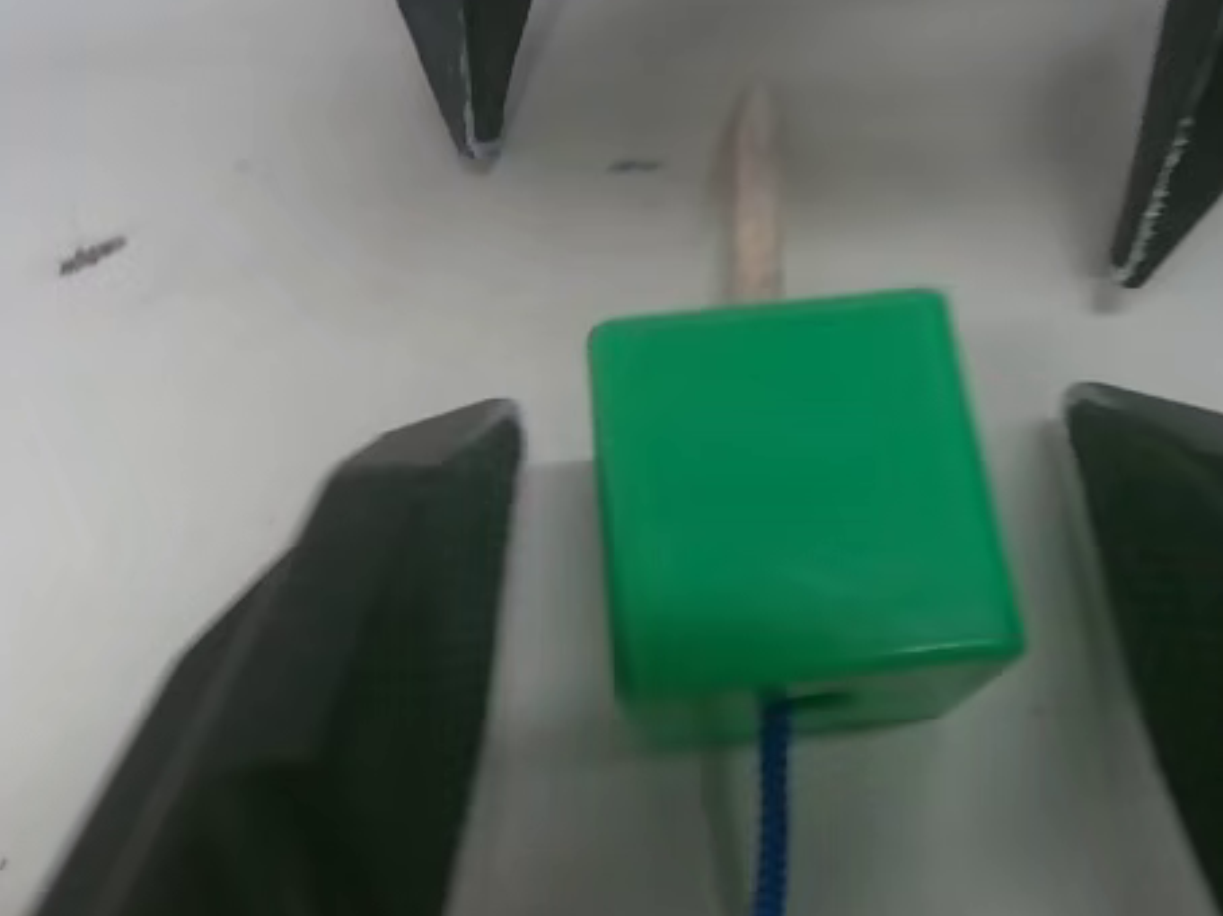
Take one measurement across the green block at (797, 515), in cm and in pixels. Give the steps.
True size ~ 2.9 cm
Endpoints: (607, 538), (987, 494)
Size in pixels = sqrt((987 - 607)**2 + (538 - 494)**2) = 383 px
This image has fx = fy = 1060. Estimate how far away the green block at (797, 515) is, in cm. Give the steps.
Depth = focal length * true size / size in pixels = 1060 * 2.9 / 383 = 8.0 cm
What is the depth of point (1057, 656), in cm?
9.5
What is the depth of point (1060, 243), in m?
0.117
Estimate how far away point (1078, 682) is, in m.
0.094
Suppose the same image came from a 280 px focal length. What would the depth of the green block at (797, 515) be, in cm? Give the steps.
Depth = focal length * true size / size in pixels = 280 * 2.9 / 383 = 2.1 cm
